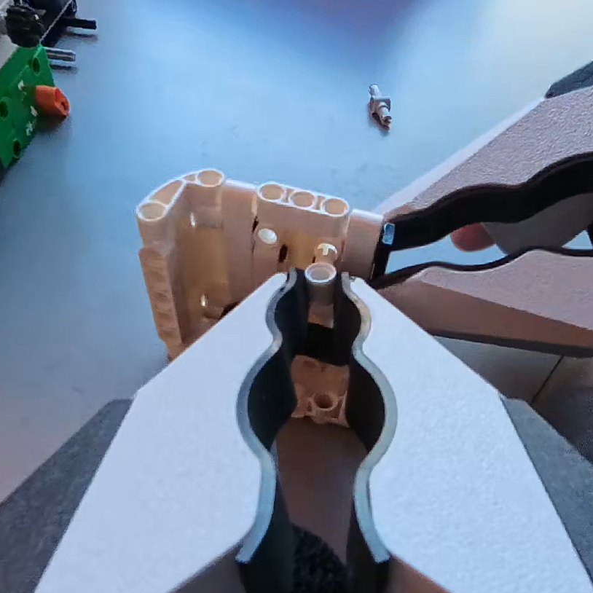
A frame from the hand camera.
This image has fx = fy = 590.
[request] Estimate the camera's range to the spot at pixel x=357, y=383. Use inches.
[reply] 4.2 inches
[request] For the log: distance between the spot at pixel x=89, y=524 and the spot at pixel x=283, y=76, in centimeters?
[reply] 26.2 centimeters
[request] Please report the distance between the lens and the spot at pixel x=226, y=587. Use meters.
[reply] 0.066 meters
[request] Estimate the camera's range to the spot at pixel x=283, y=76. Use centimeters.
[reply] 29.8 centimeters
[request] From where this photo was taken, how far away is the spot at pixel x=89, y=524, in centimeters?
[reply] 7.4 centimeters
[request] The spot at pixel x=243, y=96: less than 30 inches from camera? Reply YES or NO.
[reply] YES
